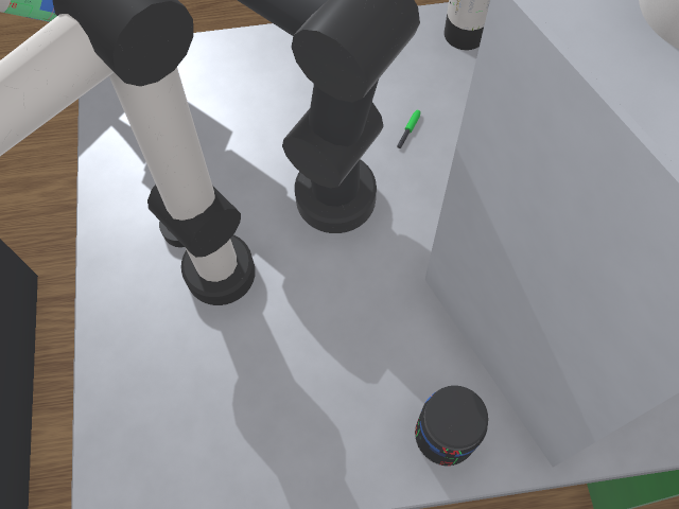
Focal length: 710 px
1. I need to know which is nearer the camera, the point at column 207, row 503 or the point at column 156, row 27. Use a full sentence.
Looking at the point at column 207, row 503 and the point at column 156, row 27, what sits nearer the lens is the point at column 156, row 27.
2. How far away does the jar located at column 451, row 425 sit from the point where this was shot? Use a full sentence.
The distance between the lens and the jar located at column 451, row 425 is 69 centimetres.
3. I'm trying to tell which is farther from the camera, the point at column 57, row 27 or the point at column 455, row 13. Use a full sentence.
Of the point at column 57, row 27 and the point at column 455, row 13, the more remote from the camera is the point at column 455, row 13.
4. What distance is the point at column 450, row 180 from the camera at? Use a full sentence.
From the lens, the point at column 450, row 180 is about 64 centimetres away.
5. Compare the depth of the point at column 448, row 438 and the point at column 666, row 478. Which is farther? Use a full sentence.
Comparing how far the point at column 448, row 438 and the point at column 666, row 478 are from the camera, the farther is the point at column 666, row 478.
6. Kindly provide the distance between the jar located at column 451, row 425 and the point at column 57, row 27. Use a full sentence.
The point at column 57, row 27 lies at a distance from the jar located at column 451, row 425 of about 48 centimetres.
